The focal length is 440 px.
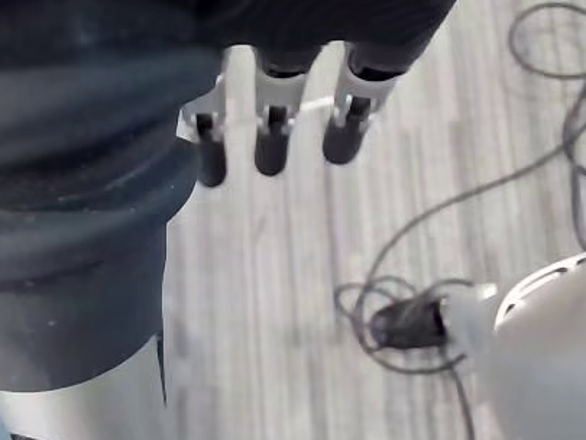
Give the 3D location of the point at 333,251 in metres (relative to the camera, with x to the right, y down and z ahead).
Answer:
(0.064, 0.050, 0.723)

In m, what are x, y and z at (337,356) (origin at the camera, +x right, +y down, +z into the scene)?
(0.069, 0.215, 0.706)

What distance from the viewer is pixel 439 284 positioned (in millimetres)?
666

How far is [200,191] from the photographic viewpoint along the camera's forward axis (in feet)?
2.696

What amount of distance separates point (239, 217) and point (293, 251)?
11.9 cm

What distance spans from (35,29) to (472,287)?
673 millimetres

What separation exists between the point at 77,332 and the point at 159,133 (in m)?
0.031

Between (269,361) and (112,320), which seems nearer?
(112,320)

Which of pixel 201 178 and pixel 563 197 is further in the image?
pixel 563 197

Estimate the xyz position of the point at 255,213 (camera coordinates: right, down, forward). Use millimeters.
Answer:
(-68, -12, 778)

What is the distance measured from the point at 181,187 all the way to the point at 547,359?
178 mm

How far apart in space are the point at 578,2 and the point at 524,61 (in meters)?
0.097

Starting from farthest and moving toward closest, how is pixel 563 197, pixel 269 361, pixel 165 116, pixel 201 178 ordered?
pixel 269 361, pixel 563 197, pixel 201 178, pixel 165 116

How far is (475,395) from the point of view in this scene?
63.4 centimetres

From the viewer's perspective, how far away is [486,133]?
0.654m

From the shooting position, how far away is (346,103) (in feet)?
0.536

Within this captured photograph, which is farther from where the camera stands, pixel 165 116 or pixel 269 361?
pixel 269 361

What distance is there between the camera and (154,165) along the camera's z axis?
0.064 meters

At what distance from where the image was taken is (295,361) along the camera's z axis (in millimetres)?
730

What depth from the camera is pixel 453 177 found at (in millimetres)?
667

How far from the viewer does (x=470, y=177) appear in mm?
659

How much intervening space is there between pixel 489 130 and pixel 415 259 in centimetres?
21.2

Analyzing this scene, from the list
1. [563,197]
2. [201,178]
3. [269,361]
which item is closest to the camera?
[201,178]
